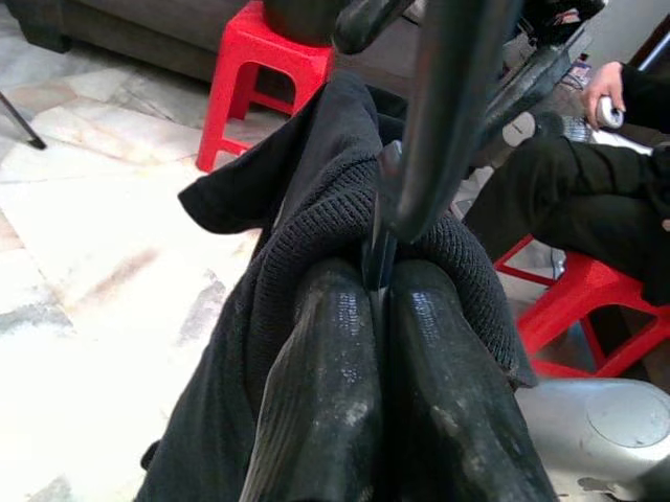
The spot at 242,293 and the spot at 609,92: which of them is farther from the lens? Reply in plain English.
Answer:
The spot at 609,92 lies farther out.
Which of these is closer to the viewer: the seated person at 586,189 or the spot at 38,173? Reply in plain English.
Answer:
The seated person at 586,189 sits closer.
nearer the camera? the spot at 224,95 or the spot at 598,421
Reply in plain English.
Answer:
The closer one is the spot at 598,421.
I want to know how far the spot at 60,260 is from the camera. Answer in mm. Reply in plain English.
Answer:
943 millimeters from the camera.
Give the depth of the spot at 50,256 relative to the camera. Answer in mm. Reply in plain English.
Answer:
I'd estimate 942 millimeters.
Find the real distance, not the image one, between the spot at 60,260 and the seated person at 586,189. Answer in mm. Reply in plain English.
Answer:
They're about 1143 millimeters apart.
